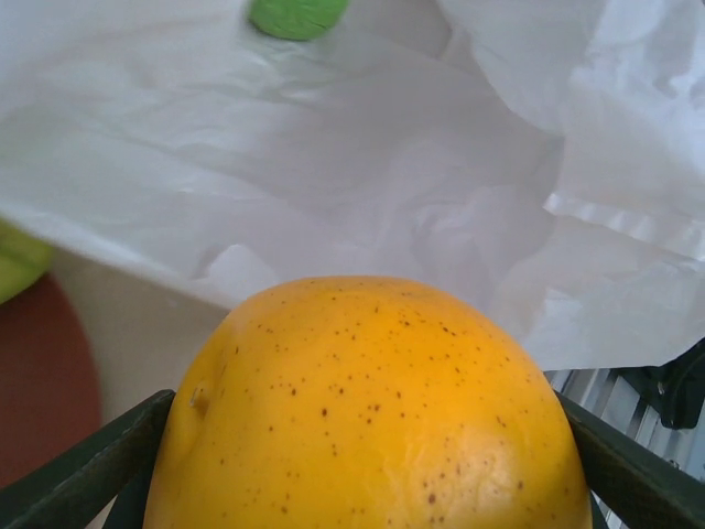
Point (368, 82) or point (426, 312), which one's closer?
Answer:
point (426, 312)
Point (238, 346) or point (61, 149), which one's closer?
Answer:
point (238, 346)
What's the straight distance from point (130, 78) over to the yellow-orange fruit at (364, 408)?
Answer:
around 25.7 cm
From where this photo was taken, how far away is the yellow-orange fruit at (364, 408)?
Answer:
around 6.2 cm
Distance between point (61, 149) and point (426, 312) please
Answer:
around 22.5 cm
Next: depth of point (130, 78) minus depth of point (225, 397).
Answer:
around 17.7 cm
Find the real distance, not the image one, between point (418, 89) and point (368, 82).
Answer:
around 4.1 cm
